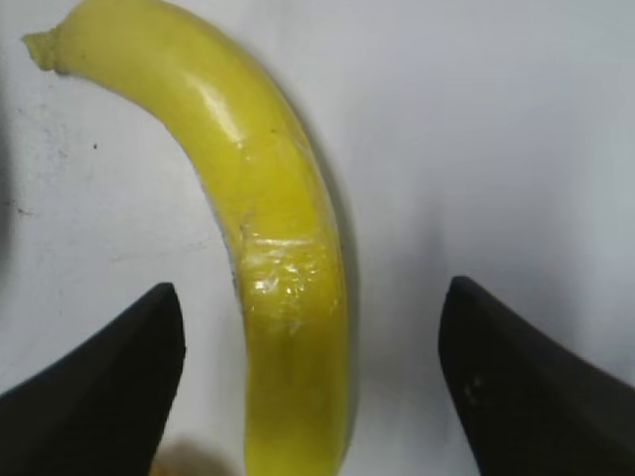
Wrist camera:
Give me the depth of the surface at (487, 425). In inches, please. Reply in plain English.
The surface at (487, 425) sits 3.8 in from the camera.
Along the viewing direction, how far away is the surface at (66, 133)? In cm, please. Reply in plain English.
From the lens, the surface at (66, 133) is about 15.5 cm away.
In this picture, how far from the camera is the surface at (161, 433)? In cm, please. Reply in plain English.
Measured from the camera, the surface at (161, 433) is 10.6 cm away.
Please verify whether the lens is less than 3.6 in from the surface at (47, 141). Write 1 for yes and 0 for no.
0
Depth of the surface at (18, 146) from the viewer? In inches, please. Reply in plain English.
The surface at (18, 146) is at a depth of 6.1 in.
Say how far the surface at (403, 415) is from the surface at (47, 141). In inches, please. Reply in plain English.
The distance separating the surface at (403, 415) and the surface at (47, 141) is roughly 5.9 in.
